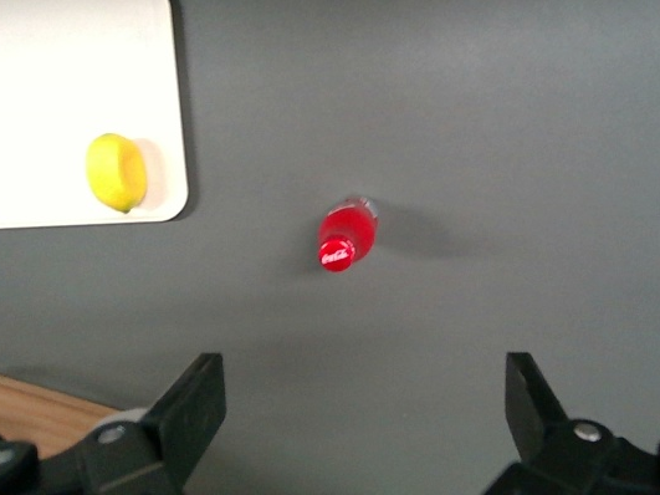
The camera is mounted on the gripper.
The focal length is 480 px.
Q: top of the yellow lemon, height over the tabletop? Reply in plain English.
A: Measured up from the tabletop, the highest point of the yellow lemon is at 5 centimeters.
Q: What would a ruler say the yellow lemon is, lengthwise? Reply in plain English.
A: Taking its longest dimension, the yellow lemon measures about 8 centimeters.
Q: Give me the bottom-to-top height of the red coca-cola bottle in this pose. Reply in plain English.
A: The red coca-cola bottle stands 16 centimeters high.
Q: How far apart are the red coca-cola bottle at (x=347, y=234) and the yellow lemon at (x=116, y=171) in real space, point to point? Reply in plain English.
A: The actual distance between the red coca-cola bottle at (x=347, y=234) and the yellow lemon at (x=116, y=171) is close to 26 centimeters.
